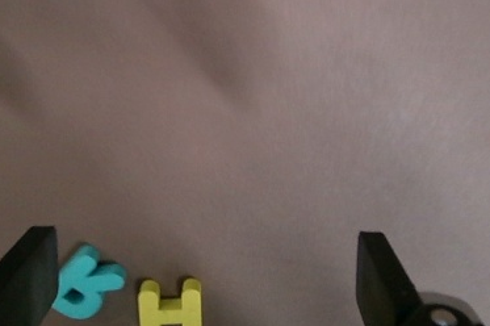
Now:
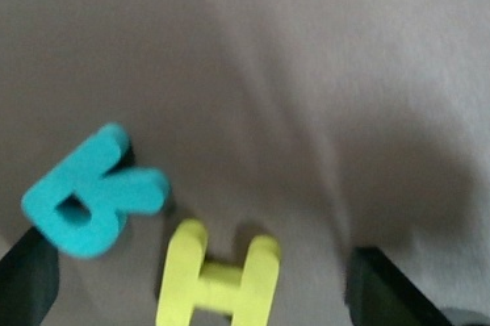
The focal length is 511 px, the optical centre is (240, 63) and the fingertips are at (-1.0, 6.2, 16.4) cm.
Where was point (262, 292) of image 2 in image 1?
[194, 308]
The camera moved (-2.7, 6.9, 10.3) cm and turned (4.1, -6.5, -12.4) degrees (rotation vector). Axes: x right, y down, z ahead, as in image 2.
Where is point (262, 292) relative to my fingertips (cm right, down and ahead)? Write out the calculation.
Same point in image 1: (194, 308)
Lens distortion: small
Corrected for the turn = (194, 308) rotated by (-4.1, 6.5, 12.4) degrees = (194, 342)
Parallax in x = 194 - 262 = -68 px
Pixels from centre = 194 - 240 = -46 px
Depth = (focal length · move right - pixels from centre · move ahead) / parallax = (511 · (-2.7) - (-46) · 10.3) / (-68) = (-1379.7 - (-473.8)) / (-68) = -905.9 / (-68) = 13.3 cm
Right of the camera = (x - centre x) · depth / focal length = (262 - 240) · 13.3 / 511 = 0.6 cm
Down from the camera = (y - centre y) · depth / focal length = (292 - 63) · 13.3 / 511 = 6.0 cm
From the fingertips = (right, down, depth) - fingertips = (0.6, 6.0, 13.3) - (-1.0, 6.2, 16.4) = (1.6, -0.2, -3.1) cm
Between the fingers? maybe
